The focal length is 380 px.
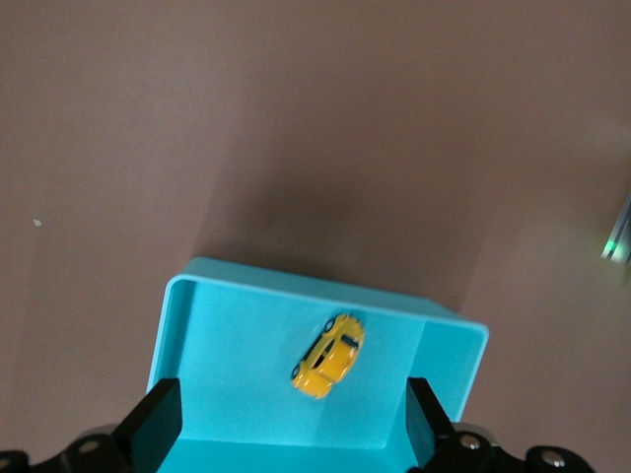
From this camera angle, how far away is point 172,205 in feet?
1.281

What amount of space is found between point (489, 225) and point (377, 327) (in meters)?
0.193

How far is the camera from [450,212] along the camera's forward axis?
467 mm

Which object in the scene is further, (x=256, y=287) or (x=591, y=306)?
(x=591, y=306)

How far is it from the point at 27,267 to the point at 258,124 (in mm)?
268

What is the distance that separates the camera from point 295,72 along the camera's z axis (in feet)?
1.287

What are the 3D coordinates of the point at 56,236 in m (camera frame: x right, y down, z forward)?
(-0.257, -0.004, 0.371)

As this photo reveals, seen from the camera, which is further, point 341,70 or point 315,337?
point 315,337

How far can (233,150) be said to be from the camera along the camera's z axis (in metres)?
0.394

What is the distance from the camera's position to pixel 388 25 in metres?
0.404

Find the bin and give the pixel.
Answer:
[175,326]

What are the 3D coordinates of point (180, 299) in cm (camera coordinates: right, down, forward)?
(-14.0, 5.9, 38.8)

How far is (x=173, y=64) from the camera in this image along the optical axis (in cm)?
36.5

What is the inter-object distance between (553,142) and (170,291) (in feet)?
1.586

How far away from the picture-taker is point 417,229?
0.462 metres

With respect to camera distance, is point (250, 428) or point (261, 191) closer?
point (261, 191)

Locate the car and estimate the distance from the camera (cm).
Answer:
(327, 356), 42.5 cm

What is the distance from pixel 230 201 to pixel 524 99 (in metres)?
0.371

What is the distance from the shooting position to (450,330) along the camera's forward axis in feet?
1.442
